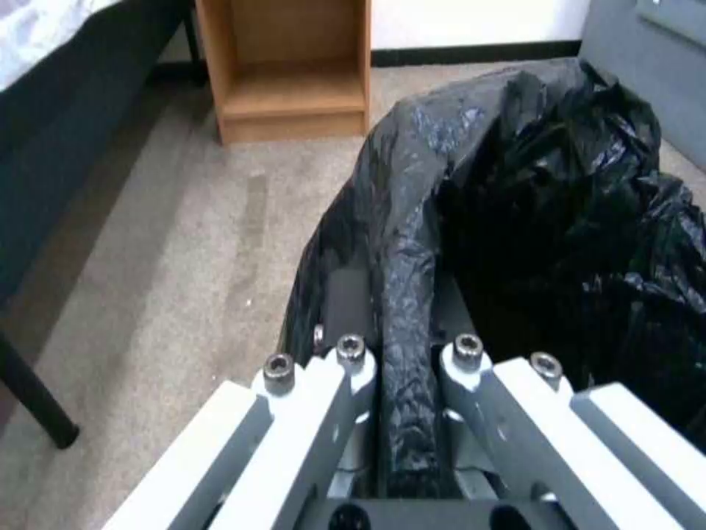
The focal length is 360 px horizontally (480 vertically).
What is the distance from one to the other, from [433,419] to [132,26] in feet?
2.682

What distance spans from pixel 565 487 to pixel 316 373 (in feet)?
0.169

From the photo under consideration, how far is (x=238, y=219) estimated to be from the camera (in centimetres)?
78.3

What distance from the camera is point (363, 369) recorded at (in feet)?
0.299

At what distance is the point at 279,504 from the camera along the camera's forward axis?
5.9cm

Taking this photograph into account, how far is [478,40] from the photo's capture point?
4.171ft

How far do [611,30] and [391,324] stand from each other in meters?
1.434

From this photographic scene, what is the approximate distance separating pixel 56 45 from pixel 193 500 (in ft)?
1.736

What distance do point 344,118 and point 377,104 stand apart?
0.629 feet

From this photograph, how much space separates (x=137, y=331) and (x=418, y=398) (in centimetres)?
64.2

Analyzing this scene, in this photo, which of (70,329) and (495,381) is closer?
(495,381)

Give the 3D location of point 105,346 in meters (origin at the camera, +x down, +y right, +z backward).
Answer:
(0.104, -0.403, -0.588)

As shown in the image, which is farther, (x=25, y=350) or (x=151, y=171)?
(x=151, y=171)

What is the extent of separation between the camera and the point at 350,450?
0.298ft

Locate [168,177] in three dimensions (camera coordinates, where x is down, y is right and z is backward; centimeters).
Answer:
(-15.5, -44.5, -87.5)

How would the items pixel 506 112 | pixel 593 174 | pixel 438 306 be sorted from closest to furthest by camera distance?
pixel 438 306, pixel 506 112, pixel 593 174

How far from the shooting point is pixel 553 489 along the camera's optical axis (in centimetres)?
6.5

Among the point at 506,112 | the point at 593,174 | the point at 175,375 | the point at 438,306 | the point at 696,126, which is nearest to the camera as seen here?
the point at 438,306

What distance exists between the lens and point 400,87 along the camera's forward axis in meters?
1.186

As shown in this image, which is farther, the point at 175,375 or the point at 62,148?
the point at 175,375

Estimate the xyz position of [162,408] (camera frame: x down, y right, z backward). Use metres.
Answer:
(0.161, -0.275, -0.524)

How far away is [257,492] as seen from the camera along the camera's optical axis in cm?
6.1

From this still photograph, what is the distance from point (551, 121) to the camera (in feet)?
0.471
